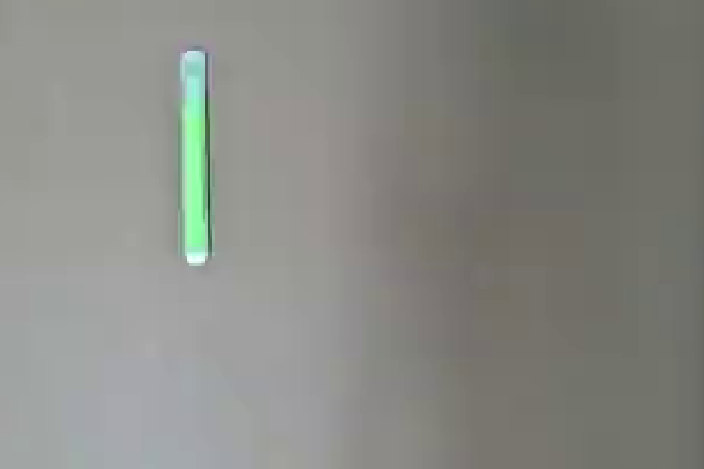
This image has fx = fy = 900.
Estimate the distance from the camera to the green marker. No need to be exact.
Roughly 57cm
